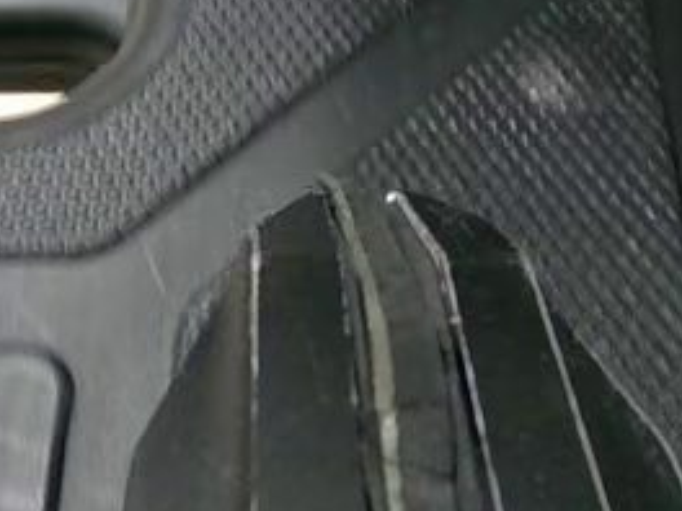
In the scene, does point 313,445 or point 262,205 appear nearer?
point 313,445

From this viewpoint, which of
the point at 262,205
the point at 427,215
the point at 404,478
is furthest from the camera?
the point at 262,205

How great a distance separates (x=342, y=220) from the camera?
81 mm

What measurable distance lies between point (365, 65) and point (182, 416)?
0.07m

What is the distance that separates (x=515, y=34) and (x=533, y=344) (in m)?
0.07

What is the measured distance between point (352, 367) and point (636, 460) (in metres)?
0.02

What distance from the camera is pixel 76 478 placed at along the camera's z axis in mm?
96

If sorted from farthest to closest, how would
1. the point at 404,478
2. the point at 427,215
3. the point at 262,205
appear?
the point at 262,205 → the point at 427,215 → the point at 404,478

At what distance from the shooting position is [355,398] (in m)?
0.06

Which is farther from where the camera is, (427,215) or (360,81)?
(360,81)

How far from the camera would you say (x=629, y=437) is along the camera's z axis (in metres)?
0.06

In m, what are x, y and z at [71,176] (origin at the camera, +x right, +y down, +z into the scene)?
(-0.030, -0.009, 0.114)

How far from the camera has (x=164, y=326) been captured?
10.6 centimetres

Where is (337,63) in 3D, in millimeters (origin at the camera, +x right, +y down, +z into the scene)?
(-1, -23, 123)

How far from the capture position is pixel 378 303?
0.228 feet

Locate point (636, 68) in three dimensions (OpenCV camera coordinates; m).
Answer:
(0.037, -0.023, 0.127)

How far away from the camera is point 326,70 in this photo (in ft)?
0.40

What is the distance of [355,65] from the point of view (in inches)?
4.84

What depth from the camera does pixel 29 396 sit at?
101 mm

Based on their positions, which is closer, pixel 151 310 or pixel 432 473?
pixel 432 473

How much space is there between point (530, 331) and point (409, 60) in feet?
0.20

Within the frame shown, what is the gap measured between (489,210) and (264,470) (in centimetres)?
6.3

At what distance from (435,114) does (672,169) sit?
29 mm
